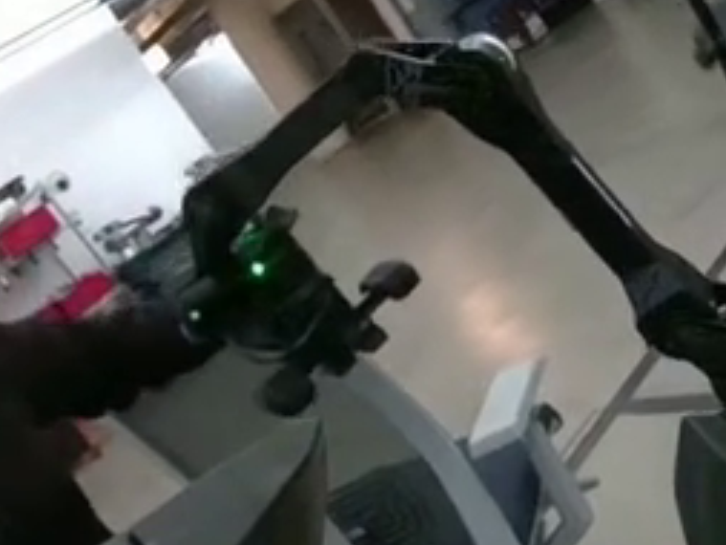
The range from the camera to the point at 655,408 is 257 cm.
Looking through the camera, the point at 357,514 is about 150 cm away.
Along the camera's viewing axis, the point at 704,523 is 9 cm out.
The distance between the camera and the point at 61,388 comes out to 79 cm.
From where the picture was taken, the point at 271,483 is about 8 cm away.
